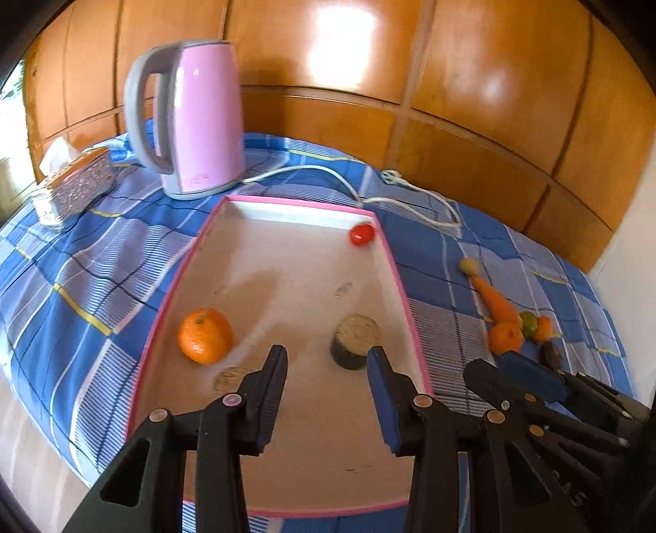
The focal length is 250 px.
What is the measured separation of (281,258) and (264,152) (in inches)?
12.72

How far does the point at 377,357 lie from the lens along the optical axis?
105 mm

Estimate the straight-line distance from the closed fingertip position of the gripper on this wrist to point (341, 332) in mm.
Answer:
43

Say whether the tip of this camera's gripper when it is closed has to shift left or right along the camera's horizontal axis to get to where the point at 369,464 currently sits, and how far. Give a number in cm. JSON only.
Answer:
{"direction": "right", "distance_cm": 2.9}

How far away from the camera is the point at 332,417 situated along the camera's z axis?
0.501 ft

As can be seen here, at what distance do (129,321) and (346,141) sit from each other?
1.524ft

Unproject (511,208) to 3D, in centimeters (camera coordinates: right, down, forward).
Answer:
(42.8, -17.8, 44.7)

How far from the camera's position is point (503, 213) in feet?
1.51

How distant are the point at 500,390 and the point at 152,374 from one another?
203 mm

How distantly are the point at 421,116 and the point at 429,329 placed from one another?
1.322ft

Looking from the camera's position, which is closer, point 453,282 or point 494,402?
point 494,402

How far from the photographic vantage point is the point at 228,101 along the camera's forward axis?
25.7 centimetres

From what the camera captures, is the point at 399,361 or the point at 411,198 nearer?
the point at 399,361

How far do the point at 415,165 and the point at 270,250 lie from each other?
36.7 cm

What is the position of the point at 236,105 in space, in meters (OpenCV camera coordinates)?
(-0.127, -0.255, 0.275)

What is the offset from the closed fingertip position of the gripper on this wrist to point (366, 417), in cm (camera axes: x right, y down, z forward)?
(2.8, 5.6, 2.5)

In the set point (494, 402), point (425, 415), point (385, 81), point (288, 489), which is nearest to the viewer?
point (425, 415)

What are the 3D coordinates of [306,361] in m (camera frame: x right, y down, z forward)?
(-0.014, 0.056, 0.179)

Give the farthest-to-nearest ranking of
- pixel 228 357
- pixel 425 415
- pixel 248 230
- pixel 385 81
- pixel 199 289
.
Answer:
pixel 385 81, pixel 248 230, pixel 199 289, pixel 228 357, pixel 425 415

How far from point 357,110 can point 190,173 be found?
0.32 metres

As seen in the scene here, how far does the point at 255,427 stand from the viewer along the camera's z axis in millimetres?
66

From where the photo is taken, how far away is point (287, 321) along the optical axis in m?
0.20

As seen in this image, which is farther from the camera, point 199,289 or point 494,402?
point 199,289

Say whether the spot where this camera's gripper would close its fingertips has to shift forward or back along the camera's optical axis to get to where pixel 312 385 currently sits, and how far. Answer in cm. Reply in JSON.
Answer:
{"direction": "forward", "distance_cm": 3.6}

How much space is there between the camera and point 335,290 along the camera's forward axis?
0.769 ft

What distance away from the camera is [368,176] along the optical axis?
418 millimetres

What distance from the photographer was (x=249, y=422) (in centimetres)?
6.8
